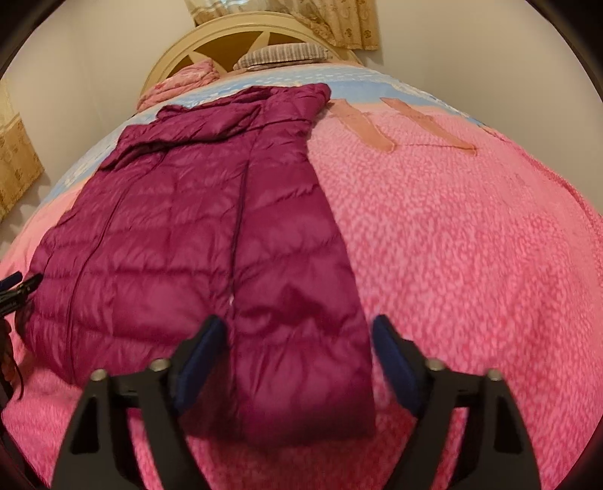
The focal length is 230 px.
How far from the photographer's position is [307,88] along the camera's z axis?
27.1 cm

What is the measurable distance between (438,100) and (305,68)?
0.730 m

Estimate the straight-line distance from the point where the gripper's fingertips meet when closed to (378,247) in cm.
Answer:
6.4

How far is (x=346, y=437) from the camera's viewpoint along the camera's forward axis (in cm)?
7.5

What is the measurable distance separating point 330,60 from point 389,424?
1.720m

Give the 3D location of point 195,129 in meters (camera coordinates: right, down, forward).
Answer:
(-0.128, -0.165, 0.246)

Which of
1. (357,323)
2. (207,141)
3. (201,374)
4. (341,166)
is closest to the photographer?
(201,374)

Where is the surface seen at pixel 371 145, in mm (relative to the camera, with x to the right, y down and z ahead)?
(78, -112, 205)

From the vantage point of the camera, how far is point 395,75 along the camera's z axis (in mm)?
1370

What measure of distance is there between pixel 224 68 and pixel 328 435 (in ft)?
6.797

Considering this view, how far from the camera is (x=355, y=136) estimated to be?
0.223 metres

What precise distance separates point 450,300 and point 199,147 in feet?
0.937

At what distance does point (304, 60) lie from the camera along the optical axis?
42.25 inches

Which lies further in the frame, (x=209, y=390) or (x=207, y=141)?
(x=207, y=141)

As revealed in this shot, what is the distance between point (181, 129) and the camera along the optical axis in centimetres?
27.0

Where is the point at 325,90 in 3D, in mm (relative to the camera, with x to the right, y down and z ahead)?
(45, -245, 275)

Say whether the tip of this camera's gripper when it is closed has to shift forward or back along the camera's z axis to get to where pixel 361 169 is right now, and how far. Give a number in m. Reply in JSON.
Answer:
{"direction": "forward", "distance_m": 0.047}

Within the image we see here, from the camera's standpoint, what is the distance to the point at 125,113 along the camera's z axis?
1.461m

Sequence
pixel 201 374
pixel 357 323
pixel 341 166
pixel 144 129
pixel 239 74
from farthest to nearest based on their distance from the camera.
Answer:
pixel 239 74 > pixel 144 129 > pixel 341 166 > pixel 357 323 > pixel 201 374

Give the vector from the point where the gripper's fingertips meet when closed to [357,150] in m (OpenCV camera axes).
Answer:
(0.059, -0.138, 0.071)

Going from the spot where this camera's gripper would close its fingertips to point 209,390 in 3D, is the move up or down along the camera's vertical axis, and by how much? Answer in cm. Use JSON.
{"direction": "down", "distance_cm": 2.6}

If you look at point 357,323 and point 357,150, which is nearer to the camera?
point 357,323

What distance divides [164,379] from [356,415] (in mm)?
76

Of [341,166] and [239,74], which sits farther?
[239,74]

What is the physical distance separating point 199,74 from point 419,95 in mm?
1392

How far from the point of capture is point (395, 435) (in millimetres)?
74

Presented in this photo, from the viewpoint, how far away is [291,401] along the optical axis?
0.080 meters
